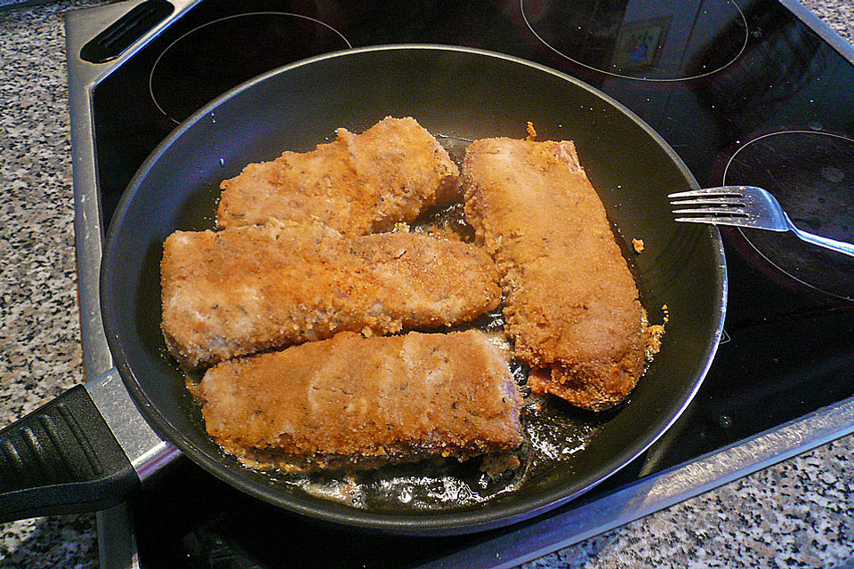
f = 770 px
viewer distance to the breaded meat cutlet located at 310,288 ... 38.1 cm.
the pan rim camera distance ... 30.6 cm.
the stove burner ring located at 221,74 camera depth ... 48.9 cm.
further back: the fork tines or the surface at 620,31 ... The surface at 620,31.
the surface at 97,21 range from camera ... 49.2 cm.
